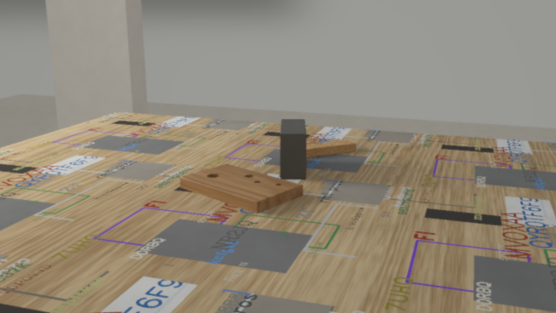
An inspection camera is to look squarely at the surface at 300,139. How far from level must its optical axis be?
1°.
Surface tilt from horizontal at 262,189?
0°.
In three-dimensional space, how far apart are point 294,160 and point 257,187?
6.7 centimetres.
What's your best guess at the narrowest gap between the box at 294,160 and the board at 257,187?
2.2 centimetres.
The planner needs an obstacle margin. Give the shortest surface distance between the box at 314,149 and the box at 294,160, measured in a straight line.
1.0 centimetres.
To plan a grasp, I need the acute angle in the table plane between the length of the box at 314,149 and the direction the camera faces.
67°.
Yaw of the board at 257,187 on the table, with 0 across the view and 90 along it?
43°.
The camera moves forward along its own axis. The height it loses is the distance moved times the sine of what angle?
16°.
